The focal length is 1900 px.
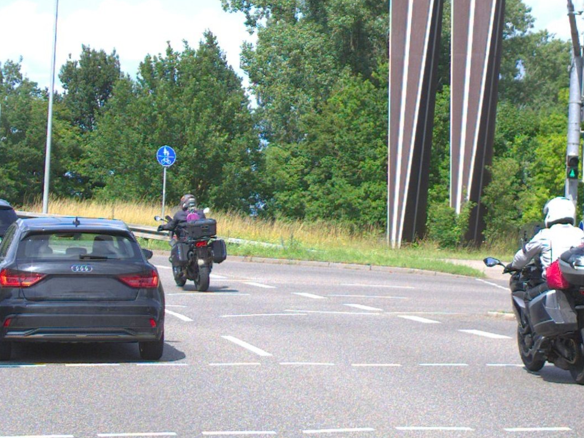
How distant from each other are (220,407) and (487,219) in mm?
41876

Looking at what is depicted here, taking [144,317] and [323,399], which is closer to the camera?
[323,399]

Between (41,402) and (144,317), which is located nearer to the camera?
(41,402)

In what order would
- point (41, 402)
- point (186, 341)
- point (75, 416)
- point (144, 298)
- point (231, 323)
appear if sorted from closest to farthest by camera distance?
point (75, 416) < point (41, 402) < point (144, 298) < point (186, 341) < point (231, 323)

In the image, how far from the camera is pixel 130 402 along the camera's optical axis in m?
15.2

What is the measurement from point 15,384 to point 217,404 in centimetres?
233

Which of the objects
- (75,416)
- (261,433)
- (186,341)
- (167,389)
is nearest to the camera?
(261,433)

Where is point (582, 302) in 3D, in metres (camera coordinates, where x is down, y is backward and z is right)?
(0.71, -16.35, 2.49)

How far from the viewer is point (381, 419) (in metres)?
14.0

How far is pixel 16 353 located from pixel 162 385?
2051mm

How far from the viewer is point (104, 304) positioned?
17904 millimetres

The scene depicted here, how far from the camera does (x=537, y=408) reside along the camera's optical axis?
48.8 ft

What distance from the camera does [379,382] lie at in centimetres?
1690

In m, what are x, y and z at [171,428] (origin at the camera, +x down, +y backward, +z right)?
(1.47, -13.38, -0.85)

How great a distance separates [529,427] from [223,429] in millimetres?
2186

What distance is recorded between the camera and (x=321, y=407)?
48.7 feet

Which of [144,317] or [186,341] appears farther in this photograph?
[186,341]

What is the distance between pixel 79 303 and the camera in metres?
17.9

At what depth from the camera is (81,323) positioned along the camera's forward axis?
17.9 metres

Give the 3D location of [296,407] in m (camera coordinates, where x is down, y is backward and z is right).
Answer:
(1.46, -14.77, 0.03)

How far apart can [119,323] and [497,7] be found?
40.4m

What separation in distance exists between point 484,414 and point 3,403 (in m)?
3.78

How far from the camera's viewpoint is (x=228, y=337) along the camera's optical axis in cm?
2241
